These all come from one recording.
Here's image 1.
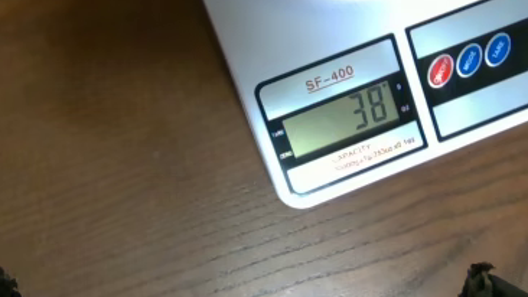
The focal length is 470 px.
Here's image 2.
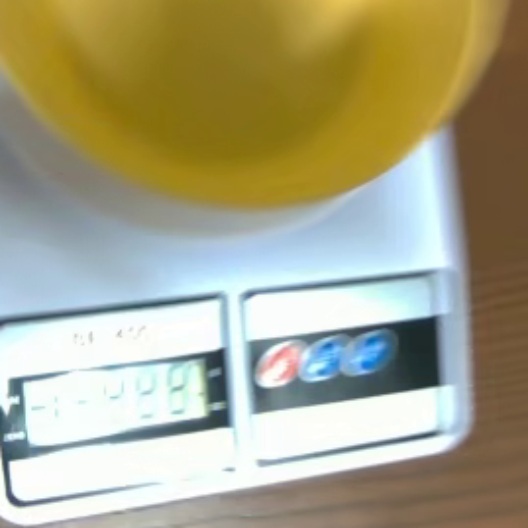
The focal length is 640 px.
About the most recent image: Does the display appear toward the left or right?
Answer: left
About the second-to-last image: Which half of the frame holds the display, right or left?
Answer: right
